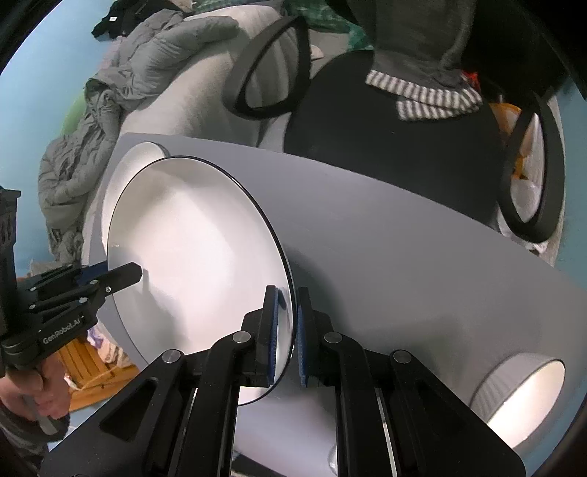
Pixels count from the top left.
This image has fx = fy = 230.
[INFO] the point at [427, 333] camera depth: 0.149m
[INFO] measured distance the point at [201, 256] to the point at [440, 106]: 0.475m
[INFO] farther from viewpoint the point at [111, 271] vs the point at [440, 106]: The point at [440, 106]
